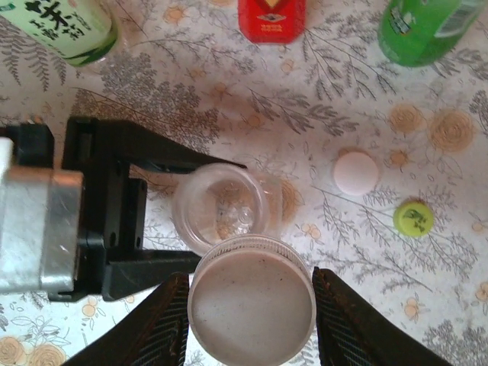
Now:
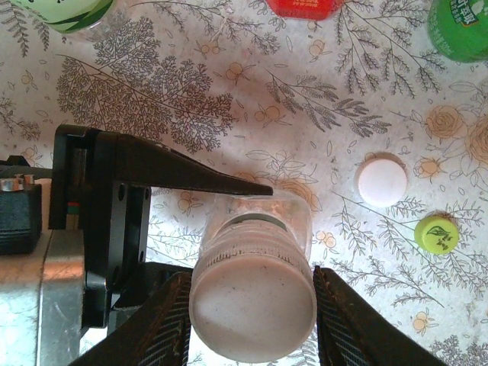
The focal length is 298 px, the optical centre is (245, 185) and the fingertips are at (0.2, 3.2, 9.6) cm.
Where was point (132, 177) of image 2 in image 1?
[127, 151]
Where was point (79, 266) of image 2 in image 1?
[79, 177]
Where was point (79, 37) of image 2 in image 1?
[90, 72]
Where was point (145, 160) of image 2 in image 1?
[138, 136]
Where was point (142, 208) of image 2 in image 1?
[138, 197]
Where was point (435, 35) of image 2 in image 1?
[383, 46]
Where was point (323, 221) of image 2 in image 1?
[307, 214]
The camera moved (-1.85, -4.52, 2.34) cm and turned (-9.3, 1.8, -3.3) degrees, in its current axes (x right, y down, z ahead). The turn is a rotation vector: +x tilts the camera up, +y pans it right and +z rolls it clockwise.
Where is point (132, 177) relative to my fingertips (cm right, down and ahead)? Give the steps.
In image 1: (127, 151)
Lens distortion: small
Without the rotation = (127, 151) rotated by (9.3, -1.8, 3.3) degrees = (115, 92)
Shift in y = 92 - 177 = -85 px
Pixels from centre = 92 - 185 = -93 px
Depth = (focal length * move down - pixels from centre * move ahead) / shift = (298 * (-4.52) - (-93) * 2.34) / (-85) = (-1346.96 - (-217.62)) / (-85) = -1129.34 / (-85) = 13.3 cm
Right of the camera = (x - centre x) * depth / focal length = (132 - 245) * 13.3 / 298 = -5.0 cm
Down from the camera = (y - centre y) * depth / focal length = (177 - 185) * 13.3 / 298 = -0.4 cm
Offset = (right, down, depth) - fingertips = (-5.0, -0.4, 13.3) - (0.2, 3.2, 9.6) = (-5.2, -3.6, 3.7) cm
Between the fingers? no
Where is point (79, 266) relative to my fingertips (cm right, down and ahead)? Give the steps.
In image 1: (79, 177)
Lens distortion: small
Without the rotation = (79, 177) rotated by (9.3, -1.8, 3.3) degrees = (65, 117)
Shift in y = 117 - 266 = -149 px
Pixels from centre = 117 - 185 = -68 px
Depth = (focal length * move down - pixels from centre * move ahead) / shift = (298 * (-4.52) - (-68) * 2.34) / (-149) = (-1346.96 - (-159.12)) / (-149) = -1187.84 / (-149) = 8.0 cm
Right of the camera = (x - centre x) * depth / focal length = (79 - 245) * 8.0 / 298 = -4.5 cm
Down from the camera = (y - centre y) * depth / focal length = (266 - 185) * 8.0 / 298 = 2.2 cm
Offset = (right, down, depth) - fingertips = (-4.5, 2.2, 8.0) - (0.2, 3.2, 9.6) = (-4.7, -1.0, -1.6) cm
Between the fingers? maybe
